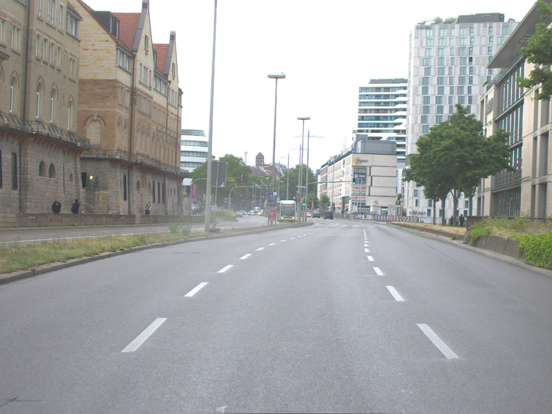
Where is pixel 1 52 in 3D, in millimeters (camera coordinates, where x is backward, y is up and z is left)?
(-70399, 9122, 16281)

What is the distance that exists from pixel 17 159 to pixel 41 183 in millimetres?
3577

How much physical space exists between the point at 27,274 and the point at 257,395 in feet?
38.4

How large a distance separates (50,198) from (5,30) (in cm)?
1287

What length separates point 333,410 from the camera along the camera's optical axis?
27.5 feet

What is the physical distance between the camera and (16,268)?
65.7ft

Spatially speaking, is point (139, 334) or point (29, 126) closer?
point (139, 334)

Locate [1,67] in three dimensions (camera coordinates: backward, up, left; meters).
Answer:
(-71.19, 8.31, 16.46)

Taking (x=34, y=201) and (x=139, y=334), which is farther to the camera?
(x=34, y=201)

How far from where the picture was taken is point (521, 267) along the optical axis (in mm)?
26441

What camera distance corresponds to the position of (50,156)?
8004 cm

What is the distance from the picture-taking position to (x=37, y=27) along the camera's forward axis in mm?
78050

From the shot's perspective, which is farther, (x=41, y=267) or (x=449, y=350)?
(x=41, y=267)

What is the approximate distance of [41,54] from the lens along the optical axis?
256 feet

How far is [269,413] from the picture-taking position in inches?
326

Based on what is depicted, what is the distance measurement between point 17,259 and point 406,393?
48.7 ft

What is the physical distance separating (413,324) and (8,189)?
203 ft

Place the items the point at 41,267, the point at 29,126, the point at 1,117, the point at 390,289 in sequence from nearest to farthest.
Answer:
the point at 390,289
the point at 41,267
the point at 1,117
the point at 29,126

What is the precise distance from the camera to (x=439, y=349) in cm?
1148

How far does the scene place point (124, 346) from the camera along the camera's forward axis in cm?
1152

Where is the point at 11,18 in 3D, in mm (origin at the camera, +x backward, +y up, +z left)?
(-73144, 11535, 16285)

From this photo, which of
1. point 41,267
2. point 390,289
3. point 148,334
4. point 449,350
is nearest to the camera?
point 449,350

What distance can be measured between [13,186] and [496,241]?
44097mm
